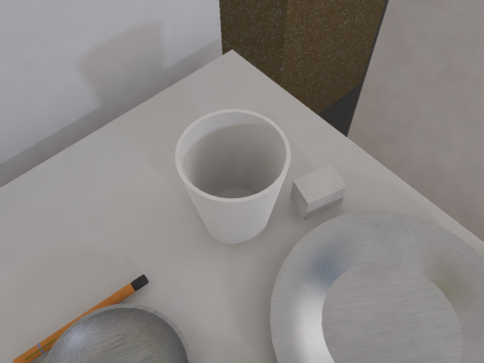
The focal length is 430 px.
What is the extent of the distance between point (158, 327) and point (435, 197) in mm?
744

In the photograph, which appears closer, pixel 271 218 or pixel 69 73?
pixel 271 218

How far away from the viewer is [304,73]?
1383 millimetres

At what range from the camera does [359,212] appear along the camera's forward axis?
361 mm

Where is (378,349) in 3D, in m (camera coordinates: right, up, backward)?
(0.099, -0.123, -0.316)

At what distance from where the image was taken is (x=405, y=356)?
314 millimetres

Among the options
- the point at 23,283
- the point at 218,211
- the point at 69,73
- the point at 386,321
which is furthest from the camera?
the point at 69,73

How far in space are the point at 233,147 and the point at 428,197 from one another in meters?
0.692

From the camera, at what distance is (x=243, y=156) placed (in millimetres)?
362

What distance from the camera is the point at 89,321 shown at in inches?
12.44

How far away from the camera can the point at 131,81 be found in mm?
473

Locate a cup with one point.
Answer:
(233,171)

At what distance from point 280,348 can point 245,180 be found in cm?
14.4

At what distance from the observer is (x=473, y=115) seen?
713mm

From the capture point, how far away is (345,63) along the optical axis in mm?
1540

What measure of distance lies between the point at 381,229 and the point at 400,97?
0.529m

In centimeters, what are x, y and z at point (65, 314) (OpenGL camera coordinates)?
(-13.7, -10.3, -33.7)

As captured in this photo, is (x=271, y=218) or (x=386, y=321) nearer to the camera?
(x=386, y=321)
